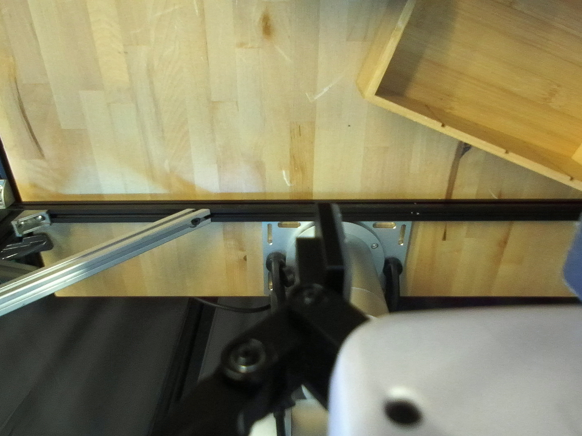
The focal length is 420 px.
(1) Give me the range from the camera to the surface at (366, 378).
a: 8 cm
b: 3 cm
c: 13 cm
d: 5 cm
Solution: a
(2) Between the surface at (119, 225) and the surface at (141, 17), what's closest to the camera?
a: the surface at (119, 225)
b: the surface at (141, 17)
Solution: b
(3) I need to know which is nearer the camera, the surface at (192, 160) or the surface at (231, 325).
a: the surface at (231, 325)
b: the surface at (192, 160)
Solution: b
(4) Camera-to-surface at (116, 187) range?
a: 382 cm
b: 195 cm
c: 99 cm
d: 51 cm
Solution: d
(5) So how far away from us is the surface at (258, 198) in this picture?
a: 115 cm
b: 77 cm
c: 52 cm
Solution: c
